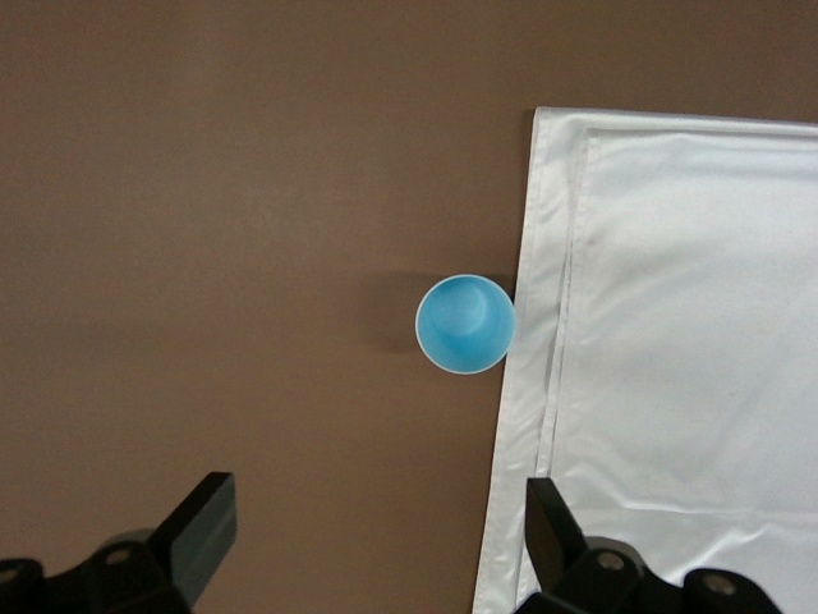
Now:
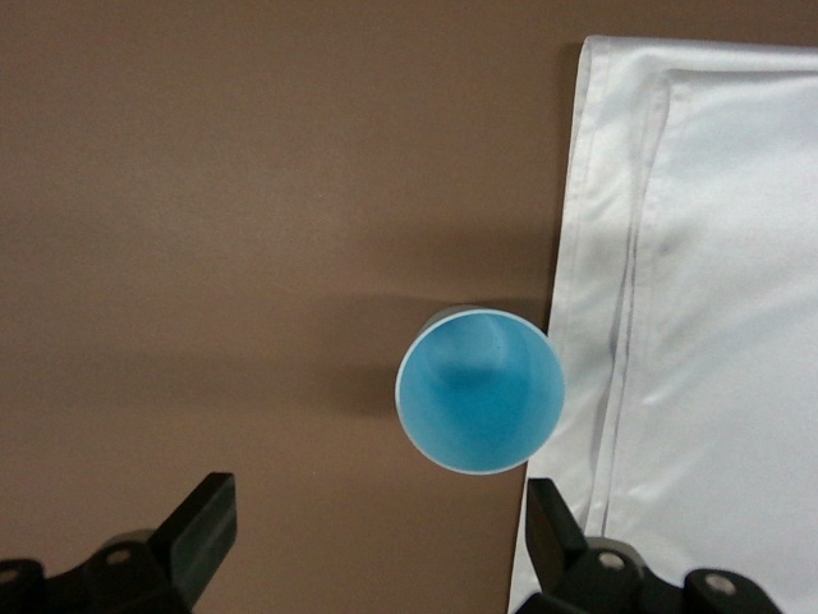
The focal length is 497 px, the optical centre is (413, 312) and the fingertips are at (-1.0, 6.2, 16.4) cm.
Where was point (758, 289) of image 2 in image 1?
[655, 269]
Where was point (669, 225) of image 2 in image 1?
[593, 226]
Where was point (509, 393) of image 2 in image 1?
[489, 336]
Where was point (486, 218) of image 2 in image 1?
[474, 220]
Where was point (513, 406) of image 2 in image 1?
[491, 344]
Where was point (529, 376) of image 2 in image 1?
[499, 322]
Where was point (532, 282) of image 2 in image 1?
[505, 263]
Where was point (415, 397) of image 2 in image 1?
[427, 334]
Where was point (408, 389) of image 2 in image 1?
[423, 328]
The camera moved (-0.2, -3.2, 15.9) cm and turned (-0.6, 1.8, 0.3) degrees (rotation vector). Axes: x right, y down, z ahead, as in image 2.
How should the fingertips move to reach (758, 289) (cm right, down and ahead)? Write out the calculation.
Same point in image 1: (655, 269)
Lens distortion: small
Corrected for the turn = (655, 269) rotated by (0.6, -1.8, -0.3) degrees = (636, 263)
Shift in x = 636 - 758 = -122 px
Pixels from centre = 636 - 413 = 223 px
Depth = (focal length * move right - pixels from centre * move ahead) / shift = (497 * (-0.2) - 223 * 15.9) / (-122) = (-99.4 - 3545.7) / (-122) = -3645.1 / (-122) = 29.9 cm
Right of the camera: about 21.0 cm
Down from the camera: about -1.4 cm
From the fingertips = (right, down, depth) - fingertips = (21.0, -1.4, 29.9) - (-1.0, 6.2, 16.4) = (22.0, -7.6, 13.5) cm
If I closed now, would that point be between the fingertips? no
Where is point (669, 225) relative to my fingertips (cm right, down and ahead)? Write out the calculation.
Same point in image 1: (593, 226)
Lens distortion: small
Corrected for the turn = (593, 226) rotated by (0.6, -1.8, -0.3) degrees = (575, 221)
Shift in x = 575 - 669 = -94 px
Pixels from centre = 575 - 413 = 162 px
Depth = (focal length * move right - pixels from centre * move ahead) / shift = (497 * (-0.2) - 162 * 15.9) / (-94) = (-99.4 - 2575.8) / (-94) = -2675.2 / (-94) = 28.5 cm
Right of the camera = (x - centre x) * depth / focal length = (669 - 413) * 28.5 / 497 = 14.7 cm
Down from the camera = (y - centre y) * depth / focal length = (225 - 312) * 28.5 / 497 = -5.0 cm
From the fingertips = (right, down, depth) - fingertips = (14.7, -5.0, 28.5) - (-1.0, 6.2, 16.4) = (15.7, -11.2, 12.1) cm
If I closed now, would that point be between the fingertips? no
